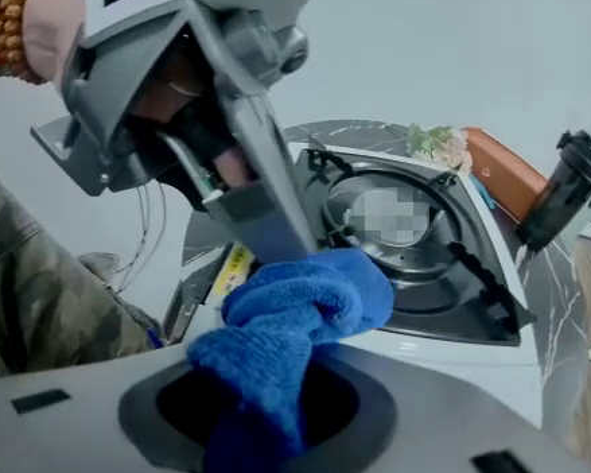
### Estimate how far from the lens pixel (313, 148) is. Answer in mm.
roughly 257 mm

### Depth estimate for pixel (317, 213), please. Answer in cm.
roughly 18.2 cm

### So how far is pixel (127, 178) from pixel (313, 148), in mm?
roughly 227 mm

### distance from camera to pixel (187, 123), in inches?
roughly 2.3 in

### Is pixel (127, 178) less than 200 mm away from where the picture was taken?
yes

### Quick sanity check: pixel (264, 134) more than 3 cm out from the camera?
yes

